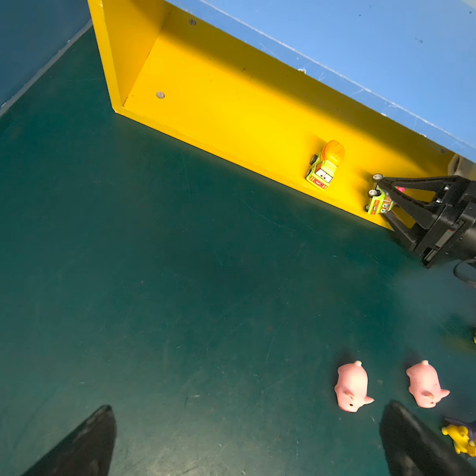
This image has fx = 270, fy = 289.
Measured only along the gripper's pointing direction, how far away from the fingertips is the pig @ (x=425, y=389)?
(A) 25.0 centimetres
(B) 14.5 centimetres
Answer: (B) 14.5 centimetres
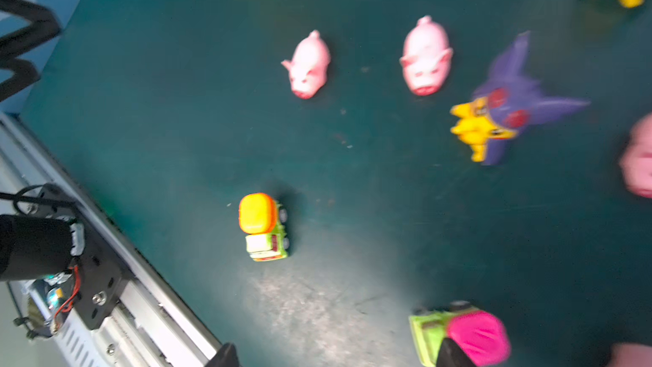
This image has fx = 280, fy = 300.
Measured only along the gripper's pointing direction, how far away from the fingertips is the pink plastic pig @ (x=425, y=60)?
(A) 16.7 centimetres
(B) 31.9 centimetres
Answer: (A) 16.7 centimetres
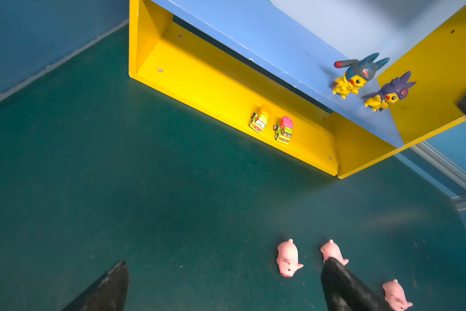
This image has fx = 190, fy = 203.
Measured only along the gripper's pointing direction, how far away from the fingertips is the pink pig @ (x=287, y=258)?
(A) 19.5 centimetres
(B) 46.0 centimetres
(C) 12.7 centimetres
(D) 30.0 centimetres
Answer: (C) 12.7 centimetres
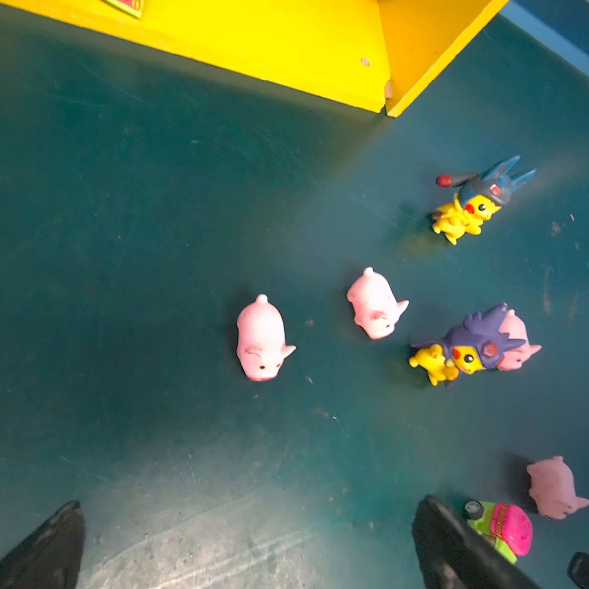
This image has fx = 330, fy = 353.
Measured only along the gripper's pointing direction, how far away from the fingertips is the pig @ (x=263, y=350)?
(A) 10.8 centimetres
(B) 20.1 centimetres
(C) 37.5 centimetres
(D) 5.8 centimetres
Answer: (A) 10.8 centimetres
